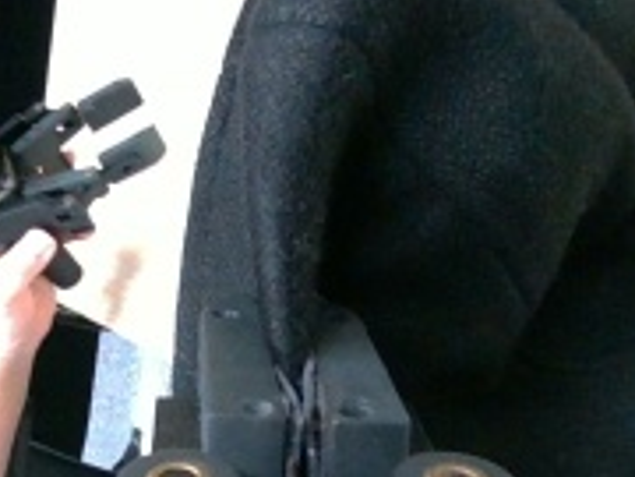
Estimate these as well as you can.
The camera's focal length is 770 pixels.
- How far is the spot at pixel (125,37) from me, looking through this camera in inches?
- Somewhere near 22.9 inches.
- Next, the distance between the spot at pixel (51,231) and the spot at pixel (174,185). (in inches)
- About 3.7 inches.
- Range to the spot at pixel (82,436) in inches?
- I'd estimate 60.8 inches.
- For this image, determine the depth of the spot at pixel (125,309). (in inches)
- The camera is 21.9 inches from the spot at pixel (125,309).
